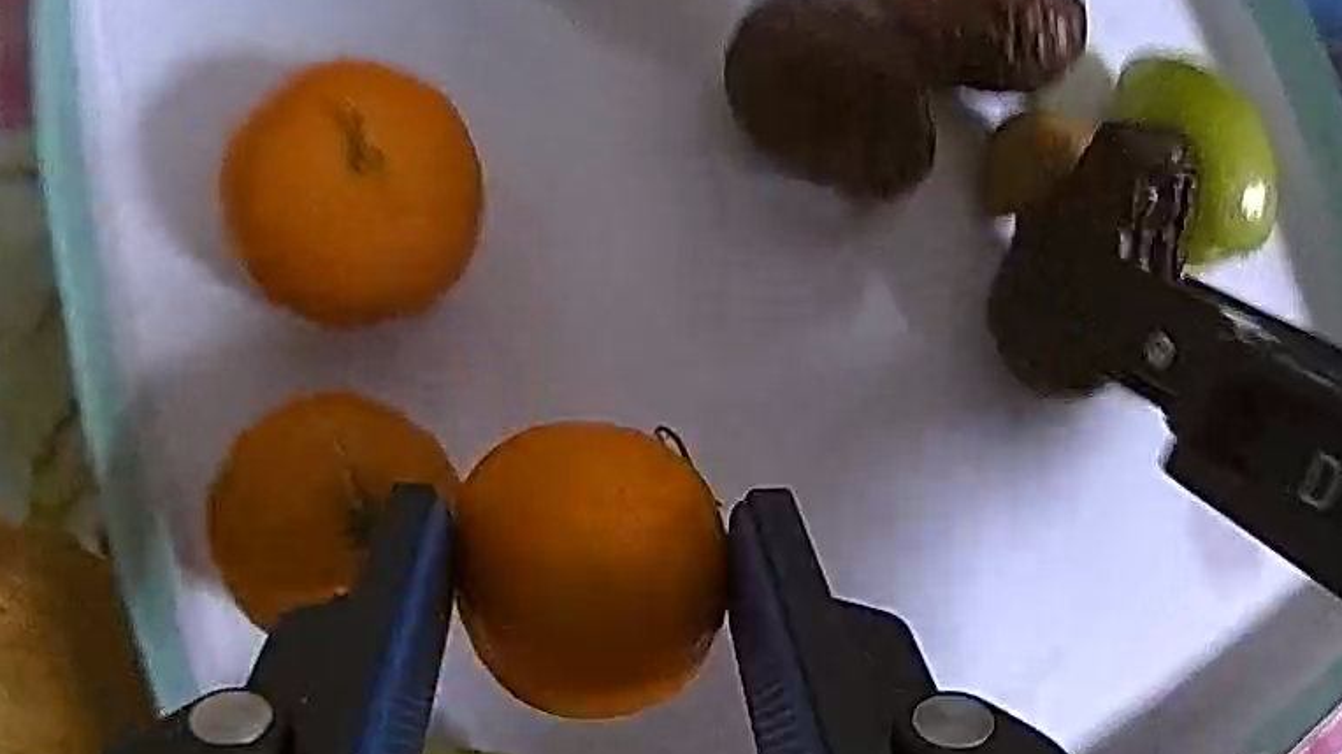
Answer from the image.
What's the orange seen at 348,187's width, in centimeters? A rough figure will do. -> It's about 4 centimeters across.
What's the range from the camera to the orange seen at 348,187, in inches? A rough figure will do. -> About 6 inches.
